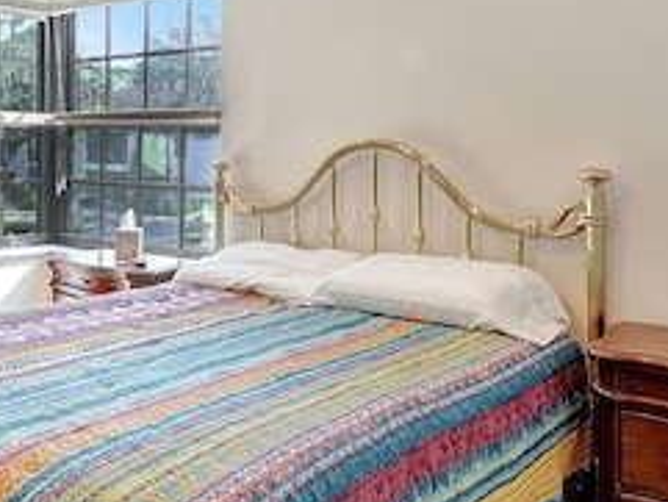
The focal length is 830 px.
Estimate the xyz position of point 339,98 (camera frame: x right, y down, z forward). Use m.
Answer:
(0.00, -0.63, 3.47)

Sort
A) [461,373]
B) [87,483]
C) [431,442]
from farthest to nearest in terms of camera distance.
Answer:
[461,373]
[431,442]
[87,483]

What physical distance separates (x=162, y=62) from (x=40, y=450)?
2.91 m

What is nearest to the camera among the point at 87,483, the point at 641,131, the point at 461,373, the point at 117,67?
the point at 87,483

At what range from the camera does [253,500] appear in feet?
4.69

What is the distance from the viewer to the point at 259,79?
367 cm

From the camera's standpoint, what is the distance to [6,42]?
419 cm

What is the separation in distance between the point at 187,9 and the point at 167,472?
298cm

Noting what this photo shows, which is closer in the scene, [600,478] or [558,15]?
[600,478]

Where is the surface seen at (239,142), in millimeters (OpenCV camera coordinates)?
(-443, -496, 3764)

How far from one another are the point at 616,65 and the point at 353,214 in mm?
1100

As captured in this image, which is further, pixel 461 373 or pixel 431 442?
pixel 461 373

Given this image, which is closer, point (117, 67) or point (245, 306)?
point (245, 306)

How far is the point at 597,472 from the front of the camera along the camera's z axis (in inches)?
104

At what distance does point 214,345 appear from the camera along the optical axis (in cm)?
234

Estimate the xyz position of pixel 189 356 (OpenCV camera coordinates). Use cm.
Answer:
(-39, 28, 221)

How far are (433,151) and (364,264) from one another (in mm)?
563

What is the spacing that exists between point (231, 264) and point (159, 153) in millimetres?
1131

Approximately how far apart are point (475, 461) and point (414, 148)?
4.95ft

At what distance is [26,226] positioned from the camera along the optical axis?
440 cm

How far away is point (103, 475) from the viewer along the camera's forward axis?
141 cm

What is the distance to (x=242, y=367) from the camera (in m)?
2.14

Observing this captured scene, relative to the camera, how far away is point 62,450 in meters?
1.50
